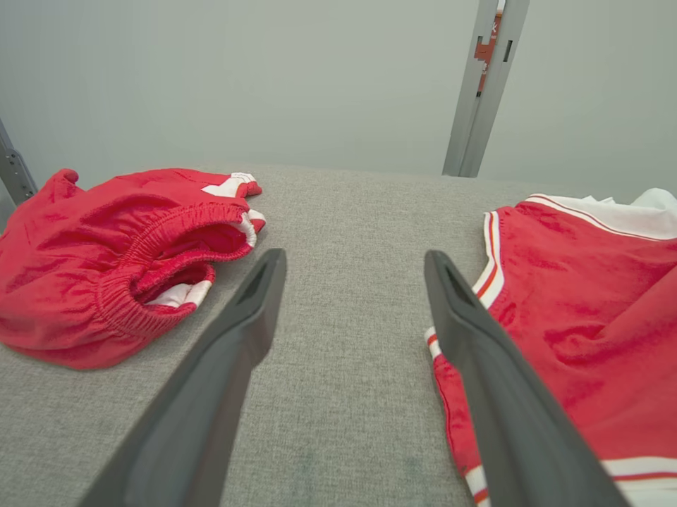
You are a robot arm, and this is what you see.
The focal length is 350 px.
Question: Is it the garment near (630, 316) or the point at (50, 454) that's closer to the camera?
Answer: point at (50, 454)

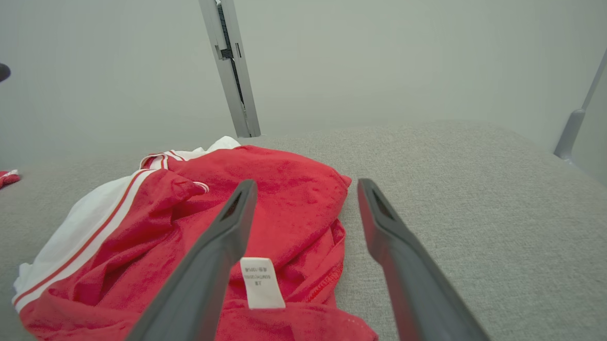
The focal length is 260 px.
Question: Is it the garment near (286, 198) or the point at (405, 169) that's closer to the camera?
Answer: garment near (286, 198)

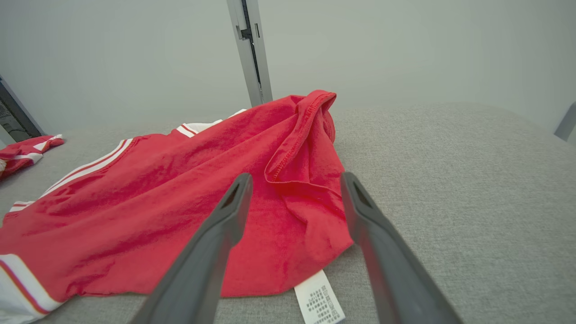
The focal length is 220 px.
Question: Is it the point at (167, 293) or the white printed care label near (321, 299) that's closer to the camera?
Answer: point at (167, 293)

